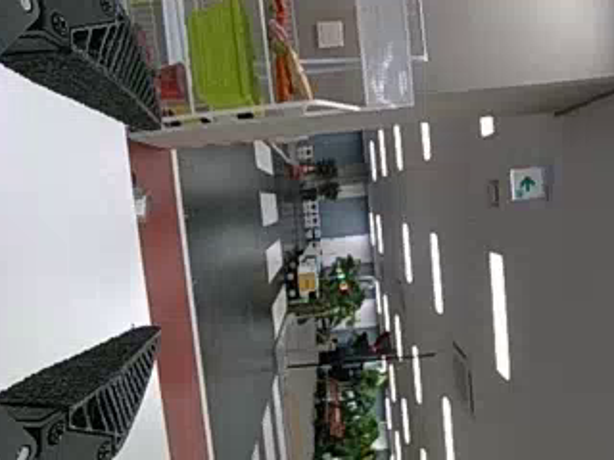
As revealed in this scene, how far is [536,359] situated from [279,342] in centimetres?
441.9

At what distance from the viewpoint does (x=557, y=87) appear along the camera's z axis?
81.80 inches

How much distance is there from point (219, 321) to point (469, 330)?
10.496 feet

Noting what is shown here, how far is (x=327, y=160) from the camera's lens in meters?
11.973

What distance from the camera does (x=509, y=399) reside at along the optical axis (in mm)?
4124

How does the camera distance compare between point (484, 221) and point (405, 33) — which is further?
point (484, 221)

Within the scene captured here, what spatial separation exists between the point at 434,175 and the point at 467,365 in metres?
2.754

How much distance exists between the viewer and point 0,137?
0.368 m

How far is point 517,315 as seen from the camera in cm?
376.2

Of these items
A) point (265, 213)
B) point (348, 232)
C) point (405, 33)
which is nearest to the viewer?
point (405, 33)

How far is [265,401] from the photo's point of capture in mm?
5508

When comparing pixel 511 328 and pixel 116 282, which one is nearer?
pixel 116 282

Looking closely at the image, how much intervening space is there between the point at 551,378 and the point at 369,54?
3016mm

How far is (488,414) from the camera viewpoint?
15.599 ft

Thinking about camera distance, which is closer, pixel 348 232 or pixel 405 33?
pixel 405 33

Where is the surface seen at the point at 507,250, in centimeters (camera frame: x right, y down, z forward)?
(190.0, 19.0, 385.2)

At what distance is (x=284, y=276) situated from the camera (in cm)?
895.2

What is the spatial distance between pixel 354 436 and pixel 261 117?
1017.8 centimetres

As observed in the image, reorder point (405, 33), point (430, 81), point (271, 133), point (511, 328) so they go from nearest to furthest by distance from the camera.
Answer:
1. point (405, 33)
2. point (430, 81)
3. point (271, 133)
4. point (511, 328)

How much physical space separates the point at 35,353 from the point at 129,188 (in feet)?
0.854

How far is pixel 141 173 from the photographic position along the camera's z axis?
2.533m

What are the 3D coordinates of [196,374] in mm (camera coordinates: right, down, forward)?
(-817, 1078, 3119)

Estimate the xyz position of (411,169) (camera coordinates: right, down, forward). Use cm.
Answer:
(200.8, -116.0, 788.4)
